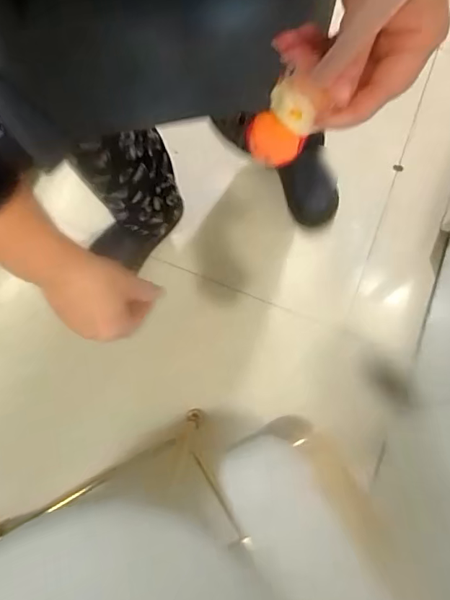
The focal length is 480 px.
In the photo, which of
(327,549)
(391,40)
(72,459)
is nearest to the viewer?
(391,40)

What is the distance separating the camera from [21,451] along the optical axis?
107.5 cm

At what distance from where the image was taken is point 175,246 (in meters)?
1.010

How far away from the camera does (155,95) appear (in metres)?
0.486

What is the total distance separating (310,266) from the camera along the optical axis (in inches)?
40.46

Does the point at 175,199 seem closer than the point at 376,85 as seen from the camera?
No

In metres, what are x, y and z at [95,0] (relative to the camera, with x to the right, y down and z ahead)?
(-0.112, -0.258, 0.413)

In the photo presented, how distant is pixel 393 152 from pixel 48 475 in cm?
106.8

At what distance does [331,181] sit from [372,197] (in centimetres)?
9.7

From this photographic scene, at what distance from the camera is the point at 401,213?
119.0 centimetres

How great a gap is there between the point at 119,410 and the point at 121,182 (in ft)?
2.221

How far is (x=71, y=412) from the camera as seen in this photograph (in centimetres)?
114.6

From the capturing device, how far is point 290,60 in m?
0.270

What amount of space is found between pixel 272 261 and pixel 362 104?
765 mm

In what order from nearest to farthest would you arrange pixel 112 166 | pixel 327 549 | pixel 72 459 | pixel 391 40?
pixel 391 40
pixel 112 166
pixel 327 549
pixel 72 459

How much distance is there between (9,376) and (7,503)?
0.277 metres

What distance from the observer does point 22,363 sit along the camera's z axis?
1.021m

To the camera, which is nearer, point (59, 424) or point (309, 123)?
point (309, 123)

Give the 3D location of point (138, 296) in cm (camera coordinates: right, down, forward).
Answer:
(-7.9, -0.4, 43.4)

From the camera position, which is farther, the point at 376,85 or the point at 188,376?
the point at 188,376

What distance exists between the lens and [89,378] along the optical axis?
112.9 centimetres

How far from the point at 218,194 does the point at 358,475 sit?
0.668 meters

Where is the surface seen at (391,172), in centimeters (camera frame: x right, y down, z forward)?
(36.9, -28.2, 106.2)
